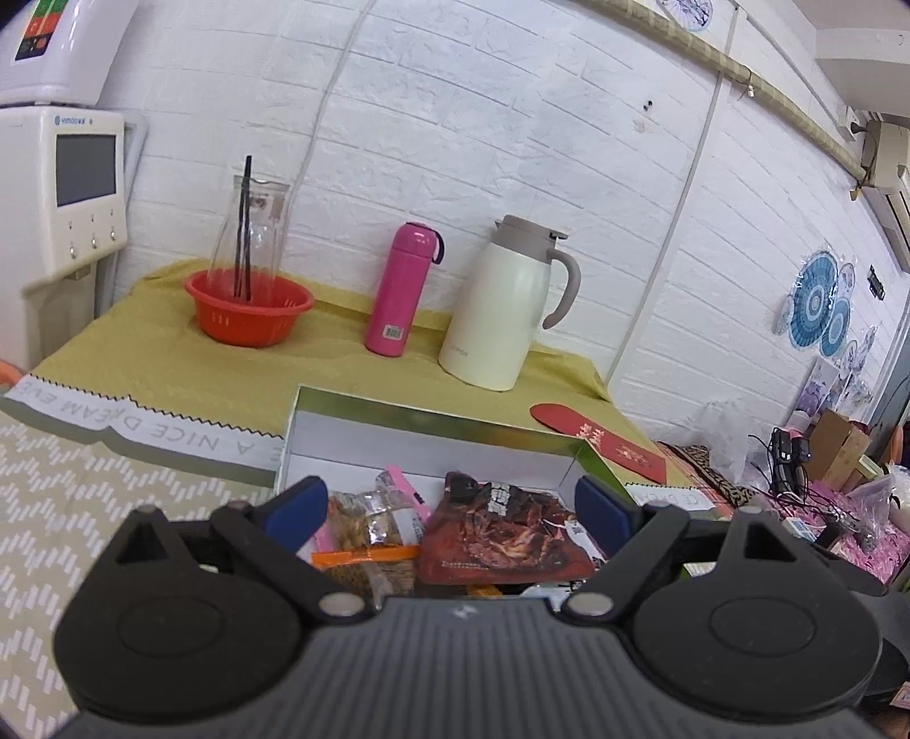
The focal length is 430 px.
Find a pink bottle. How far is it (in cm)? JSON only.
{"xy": [415, 242], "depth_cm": 58.3}
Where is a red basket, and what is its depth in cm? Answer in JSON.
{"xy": [235, 324], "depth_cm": 46.0}
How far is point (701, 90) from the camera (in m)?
0.63
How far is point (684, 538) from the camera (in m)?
0.09
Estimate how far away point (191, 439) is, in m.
0.30
